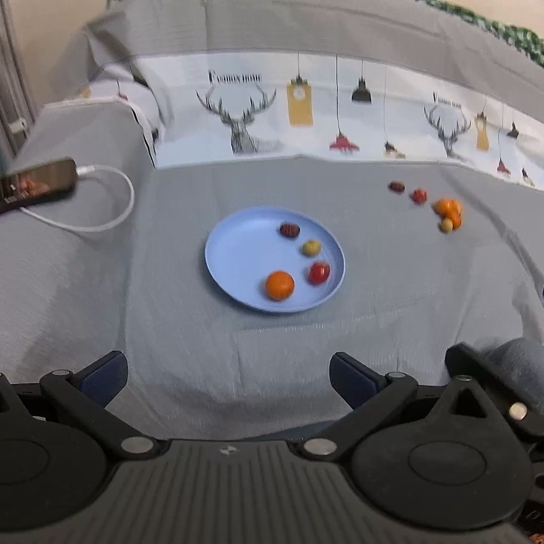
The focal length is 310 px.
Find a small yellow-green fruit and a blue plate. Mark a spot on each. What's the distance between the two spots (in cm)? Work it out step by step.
Small yellow-green fruit: at (447, 225), depth ≈ 48.9 cm
Blue plate: at (240, 251), depth ≈ 45.4 cm
Offset in the image plane ≈ 40.8 cm
Depth offset = 48.9 − 45.4 = 3.5 cm
Straight-line distance = √(offset in the image plane² + depth offset²) = √(40.8² + 3.5²) = 40.9 cm
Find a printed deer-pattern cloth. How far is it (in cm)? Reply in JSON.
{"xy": [324, 117], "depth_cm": 67.0}
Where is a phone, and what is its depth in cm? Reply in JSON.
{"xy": [18, 191], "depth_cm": 29.2}
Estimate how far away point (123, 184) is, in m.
0.401
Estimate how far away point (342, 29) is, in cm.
53.7
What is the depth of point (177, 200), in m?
0.549
